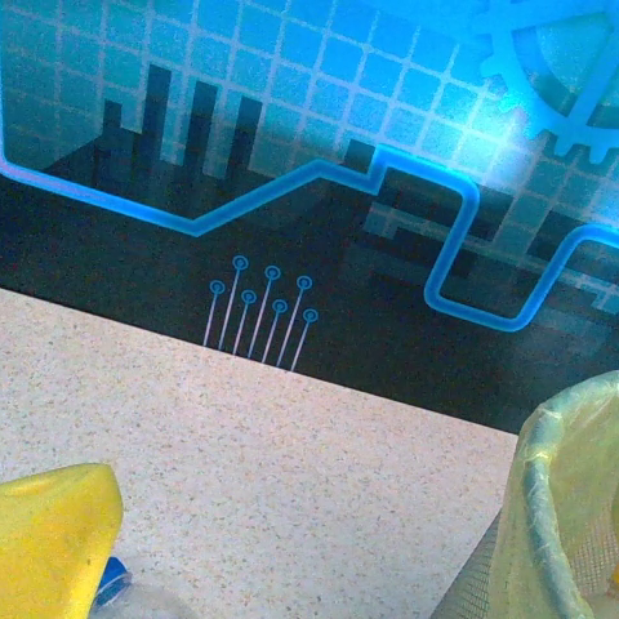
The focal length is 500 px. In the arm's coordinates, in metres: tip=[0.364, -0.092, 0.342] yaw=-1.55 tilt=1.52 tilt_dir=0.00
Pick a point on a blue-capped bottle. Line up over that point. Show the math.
Blue-capped bottle: pixel (121, 599)
Going straight down, the gripper lands: below the image
Offset right in the image ≈ -0.062 m
Offset up in the image ≈ 0.119 m
Image right, in the arm's axes = (cos(yaw), sin(yaw)) = (cos(-1.55), sin(-1.55)) = (0.021, -1.000)
Image up, in the arm's axes = (-sin(yaw), cos(yaw)) = (1.000, 0.021)
Move = offset right × image right + offset up × image up = -0.062 × (0.021, -1.000) + 0.119 × (1.000, 0.021) = (0.118, 0.064) m
New position = tip + move = (0.364, -0.092) + (0.118, 0.064) = (0.482, -0.028) m
Length of the move = √(0.118² + 0.064²) = 0.134 m
Already lined up (within 0.02 m)? 0.134 ≥ 0.02, so no
